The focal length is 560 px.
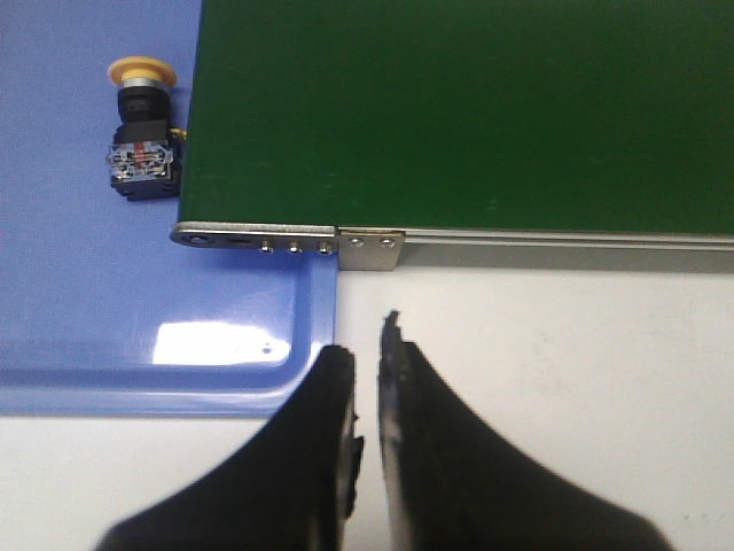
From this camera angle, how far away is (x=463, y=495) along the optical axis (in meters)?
0.06

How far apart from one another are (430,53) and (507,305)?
151mm

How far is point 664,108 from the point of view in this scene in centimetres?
29.8

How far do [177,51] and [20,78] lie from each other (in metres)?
0.10

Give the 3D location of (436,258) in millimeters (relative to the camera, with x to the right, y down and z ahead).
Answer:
(40, 5, 328)

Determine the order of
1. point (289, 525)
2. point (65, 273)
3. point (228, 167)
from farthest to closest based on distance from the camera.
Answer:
1. point (65, 273)
2. point (228, 167)
3. point (289, 525)

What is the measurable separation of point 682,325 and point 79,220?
363mm

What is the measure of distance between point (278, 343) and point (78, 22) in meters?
0.25

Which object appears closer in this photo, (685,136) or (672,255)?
(685,136)

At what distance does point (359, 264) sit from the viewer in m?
0.32

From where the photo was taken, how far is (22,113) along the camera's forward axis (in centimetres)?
35.2

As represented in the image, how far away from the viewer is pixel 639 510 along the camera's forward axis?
30.8 centimetres

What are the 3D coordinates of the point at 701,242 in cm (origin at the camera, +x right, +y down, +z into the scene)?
(16.9, -0.4, 28.7)

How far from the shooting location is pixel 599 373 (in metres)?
0.33

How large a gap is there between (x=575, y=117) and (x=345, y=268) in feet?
0.49

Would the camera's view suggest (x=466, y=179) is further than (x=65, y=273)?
No

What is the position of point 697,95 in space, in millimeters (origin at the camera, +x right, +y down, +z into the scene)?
(175, -82, 301)

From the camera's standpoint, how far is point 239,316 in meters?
0.32

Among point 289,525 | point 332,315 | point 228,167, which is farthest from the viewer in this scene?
point 332,315

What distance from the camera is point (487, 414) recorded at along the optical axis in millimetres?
317

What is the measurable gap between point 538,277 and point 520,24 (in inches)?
5.70

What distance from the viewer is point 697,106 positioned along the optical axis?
0.981 ft

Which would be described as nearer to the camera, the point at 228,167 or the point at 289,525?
the point at 289,525
